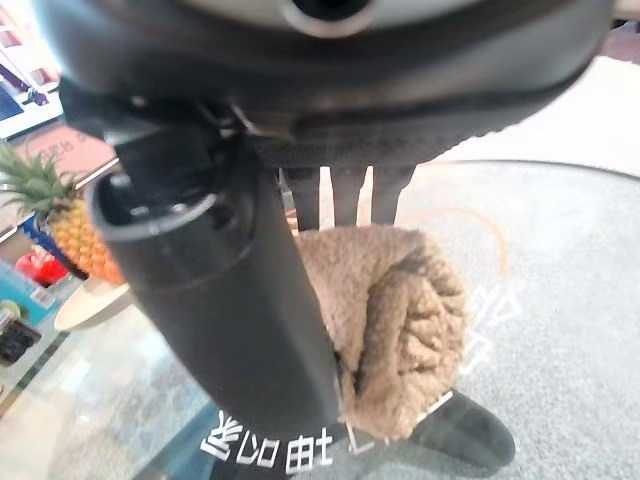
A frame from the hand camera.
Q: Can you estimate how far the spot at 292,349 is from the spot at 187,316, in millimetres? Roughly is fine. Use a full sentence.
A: A straight line from the spot at 187,316 to the spot at 292,349 would be 25 mm long.
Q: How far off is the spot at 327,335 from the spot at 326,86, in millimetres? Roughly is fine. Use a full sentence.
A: The distance separating the spot at 326,86 and the spot at 327,335 is roughly 60 mm.
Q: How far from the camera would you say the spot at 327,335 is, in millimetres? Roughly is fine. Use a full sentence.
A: The spot at 327,335 has a depth from the camera of 83 mm.
